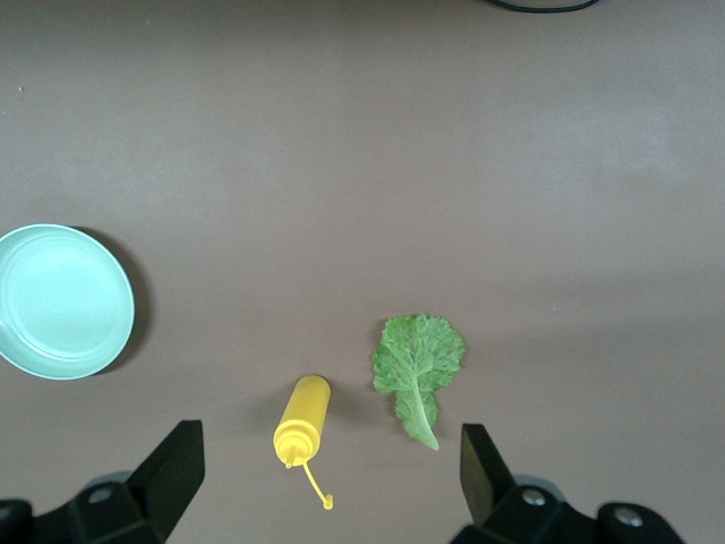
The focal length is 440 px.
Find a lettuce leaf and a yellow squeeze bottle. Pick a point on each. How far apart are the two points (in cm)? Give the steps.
Lettuce leaf: at (419, 370), depth ≈ 55.1 cm
Yellow squeeze bottle: at (300, 422), depth ≈ 44.4 cm
Gap across the image ≈ 13.7 cm
Depth gap = 55.1 - 44.4 = 10.7 cm
Total distance = √(gap across the image² + depth gap²) = √(13.7² + 10.7²) = 17.4 cm
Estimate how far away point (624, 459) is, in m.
0.588
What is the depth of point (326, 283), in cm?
55.9
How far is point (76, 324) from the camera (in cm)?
56.5
